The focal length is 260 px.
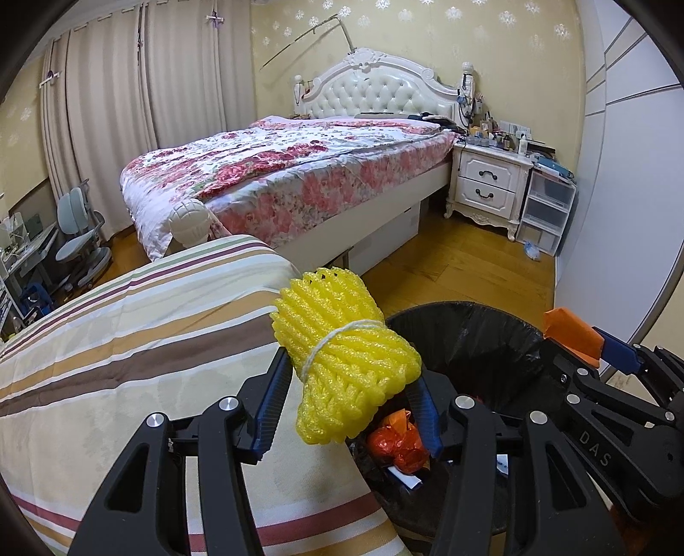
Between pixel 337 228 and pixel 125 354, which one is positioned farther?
pixel 337 228

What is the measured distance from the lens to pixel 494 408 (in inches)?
11.14

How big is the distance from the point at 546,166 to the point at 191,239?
1.757 m

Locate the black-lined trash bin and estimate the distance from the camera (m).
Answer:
(470, 324), 0.299 m

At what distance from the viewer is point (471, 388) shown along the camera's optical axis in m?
0.297

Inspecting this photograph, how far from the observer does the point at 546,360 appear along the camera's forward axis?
0.125 metres

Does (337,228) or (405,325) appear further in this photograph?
(337,228)

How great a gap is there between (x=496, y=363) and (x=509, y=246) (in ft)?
4.860

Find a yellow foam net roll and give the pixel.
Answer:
[342,355]

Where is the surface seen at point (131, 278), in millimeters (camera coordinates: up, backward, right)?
(13, -263, -286)

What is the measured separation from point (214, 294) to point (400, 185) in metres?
1.071

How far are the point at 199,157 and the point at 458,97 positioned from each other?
175.2 cm

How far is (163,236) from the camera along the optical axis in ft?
1.556

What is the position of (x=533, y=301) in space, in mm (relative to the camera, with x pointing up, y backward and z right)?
(-68, -1058, 934)

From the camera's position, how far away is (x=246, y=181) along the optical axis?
58.8cm

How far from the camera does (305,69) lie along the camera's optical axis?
2.086 m

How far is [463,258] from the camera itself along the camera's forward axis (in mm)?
1349

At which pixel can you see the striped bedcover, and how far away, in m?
(128, 341), 0.180 m

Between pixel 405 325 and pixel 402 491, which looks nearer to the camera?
pixel 402 491

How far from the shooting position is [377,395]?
7.4 centimetres
